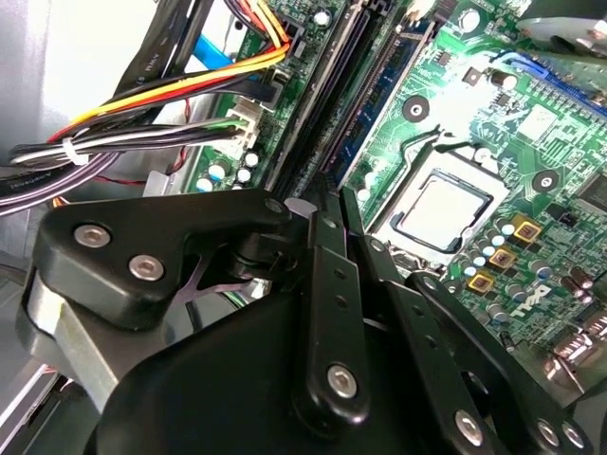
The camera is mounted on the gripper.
<question>Depth estimate for pixel column 148, row 136, please. Roughly is fine.</question>
<answer>Close to 127 mm.</answer>
<question>Need depth of pixel column 573, row 266 from the camera. Roughly is fine.</question>
<answer>The depth is 204 mm.</answer>
<question>the camera and pixel column 579, row 261 less than 400 mm apart?</question>
<answer>yes</answer>
<question>Is pixel column 54, row 342 out past 40 mm from the camera?</question>
<answer>yes</answer>
<question>Tell me the distance from the viewpoint to pixel column 63, row 252. Roughly is fine.</question>
<answer>Maybe 68 mm.</answer>
<question>Checking: how far is pixel column 148, row 136 from pixel column 171, row 75? Roughly is fine.</question>
<answer>Close to 22 mm.</answer>
